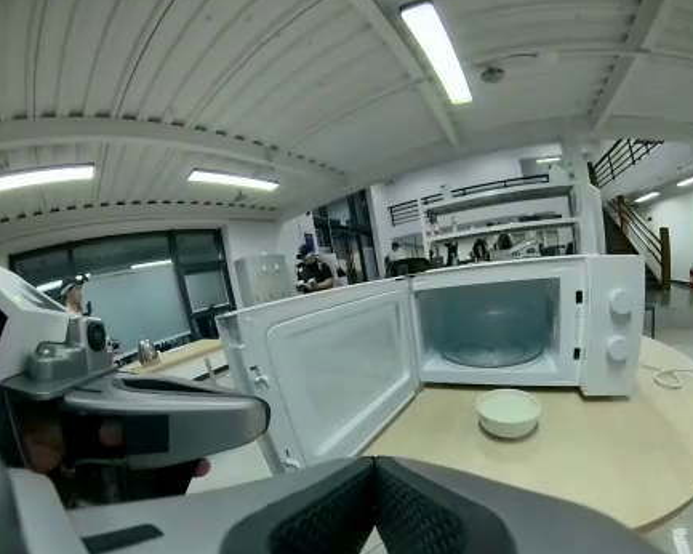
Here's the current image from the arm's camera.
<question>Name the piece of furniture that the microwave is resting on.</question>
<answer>A light wooden table</answer>
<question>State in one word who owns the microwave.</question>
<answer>Unknown</answer>
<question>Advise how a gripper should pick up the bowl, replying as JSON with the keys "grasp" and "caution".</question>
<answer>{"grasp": "pinch the rim with one finger inside and one outside", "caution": "grip gently and keep it level"}</answer>
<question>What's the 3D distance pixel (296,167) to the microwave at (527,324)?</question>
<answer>roughly 138.9 inches</answer>
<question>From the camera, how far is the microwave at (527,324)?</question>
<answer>The microwave at (527,324) sits about 21.8 inches away.</answer>
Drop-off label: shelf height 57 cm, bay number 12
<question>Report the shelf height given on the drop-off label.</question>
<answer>The shelf height on the label is 57 cm.</answer>
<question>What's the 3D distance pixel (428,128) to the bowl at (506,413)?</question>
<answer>roughly 143.3 inches</answer>
